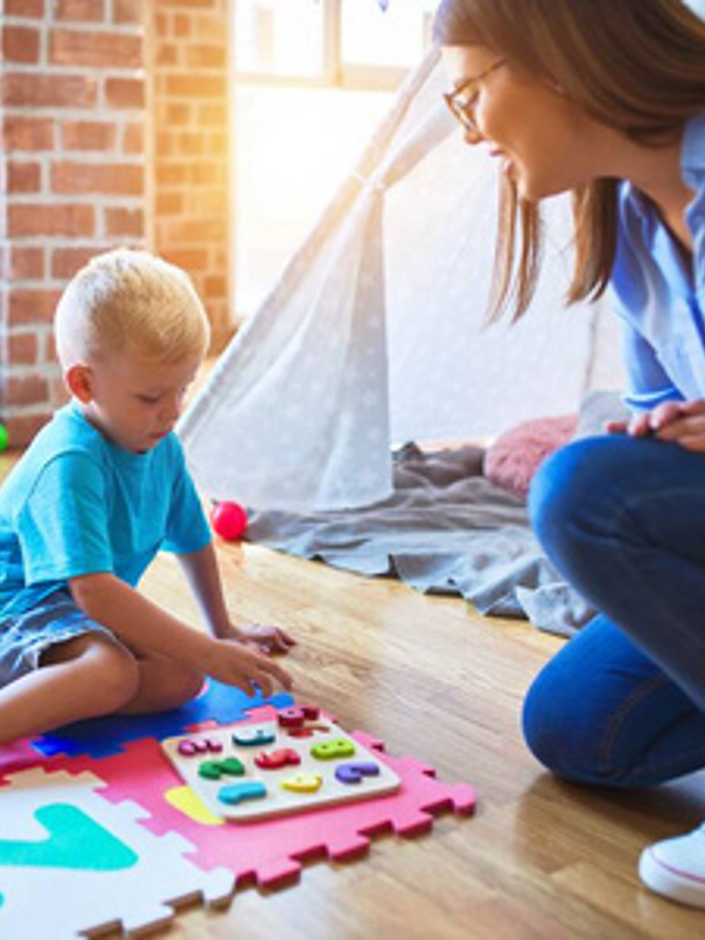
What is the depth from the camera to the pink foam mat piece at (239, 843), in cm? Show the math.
Opposite edges: (108, 798), (467, 785)
Actual size parallel to the image plane ≈ 32.9 cm
Size in pixels = √((467 − 108)² + (798 − 785)²) = 359 px
Focal length ≈ 1370 px
Distance from the camera = focal length × actual size / size in pixels = 1370 × 32.9 / 359 = 125.6 cm
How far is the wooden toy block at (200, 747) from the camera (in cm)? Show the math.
Opposite edges: (177, 748), (222, 744)
Actual size parallel to the image plane ≈ 4.5 cm
Size in pixels = √((222 − 177)² + (748 − 744)²) = 45 px
Distance from the camera = focal length × actual size / size in pixels = 1370 × 4.5 / 45 = 137.0 cm
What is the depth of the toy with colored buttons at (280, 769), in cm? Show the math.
Opposite edges: (161, 743), (401, 784)
Actual size parallel to the image plane ≈ 23.7 cm
Size in pixels = √((401 − 161)² + (784 − 743)²) = 243 px
Distance from the camera = focal length × actual size / size in pixels = 1370 × 23.7 / 243 = 133.6 cm
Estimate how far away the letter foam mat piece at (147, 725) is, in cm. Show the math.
Opposite edges: (47, 757), (281, 693)
Actual size parallel to the image plane ≈ 25.9 cm
Size in pixels = √((281 − 47)² + (757 − 693)²) = 243 px
Distance from the camera = focal length × actual size / size in pixels = 1370 × 25.9 / 243 = 146.0 cm
